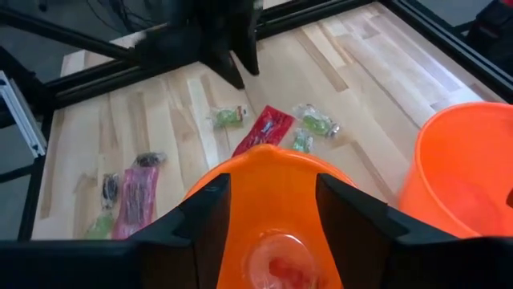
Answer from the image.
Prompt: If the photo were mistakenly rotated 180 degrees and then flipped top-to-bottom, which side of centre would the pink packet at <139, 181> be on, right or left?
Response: right

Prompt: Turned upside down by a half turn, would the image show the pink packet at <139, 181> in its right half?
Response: yes

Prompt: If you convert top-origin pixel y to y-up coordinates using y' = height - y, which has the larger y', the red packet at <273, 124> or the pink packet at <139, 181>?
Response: the red packet

